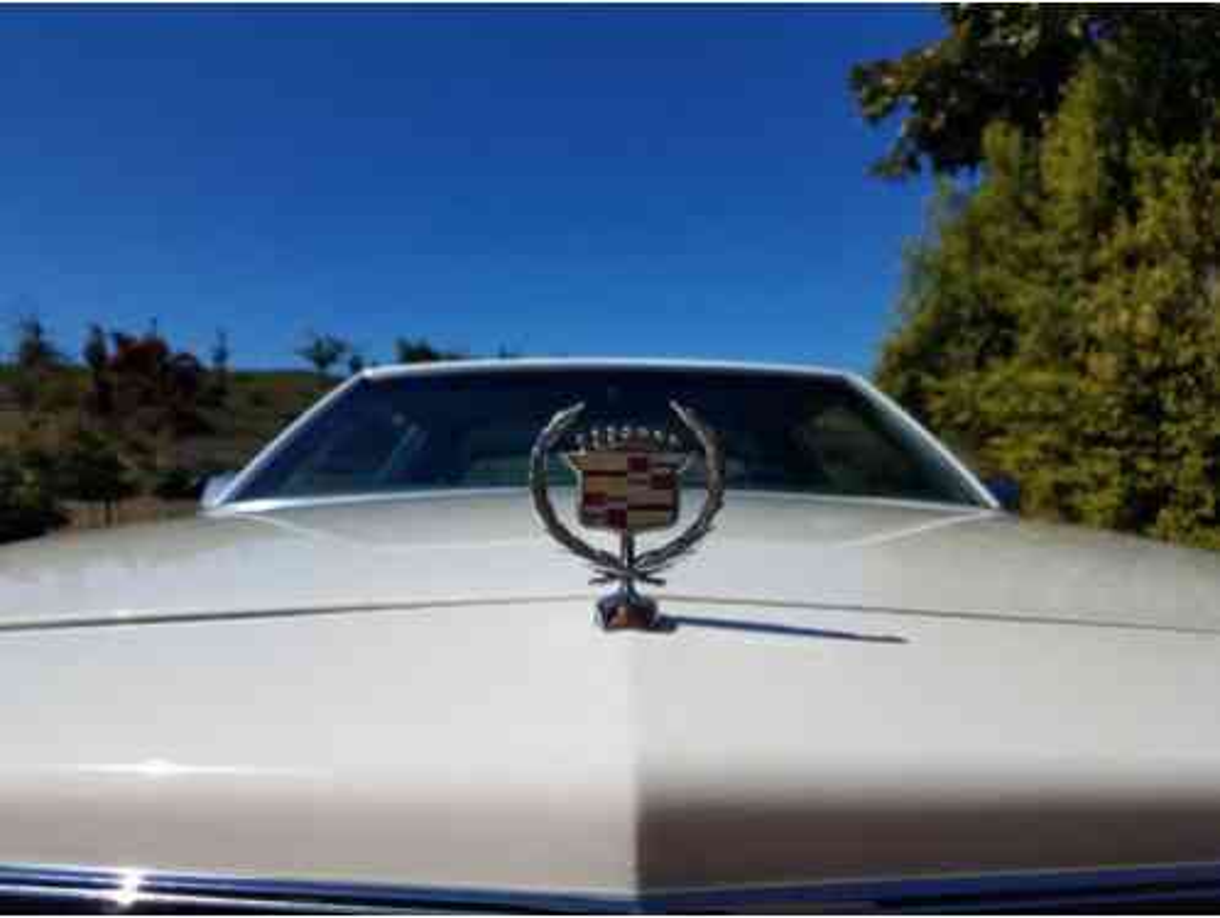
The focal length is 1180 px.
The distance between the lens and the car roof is 2.5 m.
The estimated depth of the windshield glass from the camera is 2.4 m.
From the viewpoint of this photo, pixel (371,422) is 2.4 m away.
